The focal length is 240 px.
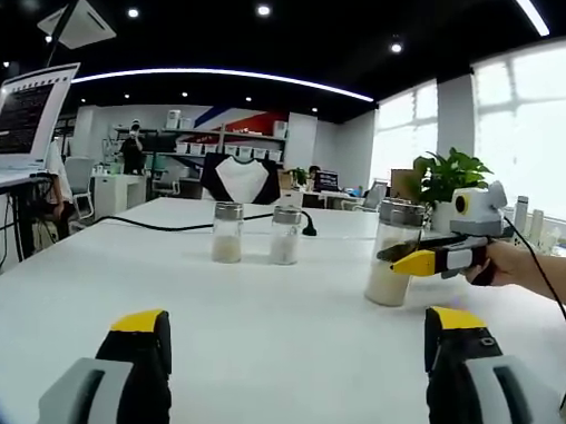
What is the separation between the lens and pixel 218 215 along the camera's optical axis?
0.338 m

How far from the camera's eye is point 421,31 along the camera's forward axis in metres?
1.736

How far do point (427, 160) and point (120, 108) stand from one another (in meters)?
6.305

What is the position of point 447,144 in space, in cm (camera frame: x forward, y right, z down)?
(233.7, 206.4, -86.8)

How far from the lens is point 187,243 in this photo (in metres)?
0.416

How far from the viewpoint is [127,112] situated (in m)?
4.428

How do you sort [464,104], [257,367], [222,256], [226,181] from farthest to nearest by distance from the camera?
[464,104], [226,181], [222,256], [257,367]

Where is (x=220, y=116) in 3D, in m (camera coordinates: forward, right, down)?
(5.044, -1.506, -2.236)

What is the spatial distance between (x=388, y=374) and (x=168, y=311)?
0.662ft

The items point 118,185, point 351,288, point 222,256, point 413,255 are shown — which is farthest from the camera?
point 118,185

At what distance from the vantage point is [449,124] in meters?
2.269

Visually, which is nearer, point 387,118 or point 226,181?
point 226,181

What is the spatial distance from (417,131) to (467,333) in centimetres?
369.9

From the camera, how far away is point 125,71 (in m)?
2.752

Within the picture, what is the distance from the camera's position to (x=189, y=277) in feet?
0.905

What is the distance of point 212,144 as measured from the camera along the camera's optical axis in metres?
4.959

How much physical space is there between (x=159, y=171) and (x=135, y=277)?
12.289 ft

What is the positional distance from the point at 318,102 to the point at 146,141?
385.0 cm

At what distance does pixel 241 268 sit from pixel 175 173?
5.121 m

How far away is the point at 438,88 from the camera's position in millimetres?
2381

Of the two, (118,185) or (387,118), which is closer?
(118,185)

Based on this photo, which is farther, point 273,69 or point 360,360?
point 273,69

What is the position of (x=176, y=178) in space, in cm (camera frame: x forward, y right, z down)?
(476.6, -236.1, -72.9)
